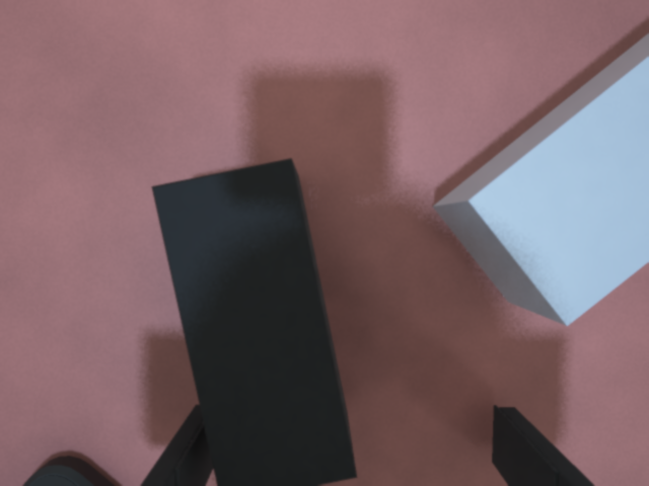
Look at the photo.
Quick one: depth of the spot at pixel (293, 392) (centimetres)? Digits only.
9.5
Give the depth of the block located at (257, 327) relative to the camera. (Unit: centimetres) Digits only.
9.5
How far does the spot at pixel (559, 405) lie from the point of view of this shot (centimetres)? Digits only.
13.1
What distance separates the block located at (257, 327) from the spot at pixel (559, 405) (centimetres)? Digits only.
9.7
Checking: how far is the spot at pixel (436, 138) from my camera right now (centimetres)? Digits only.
12.8
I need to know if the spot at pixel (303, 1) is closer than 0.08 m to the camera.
no
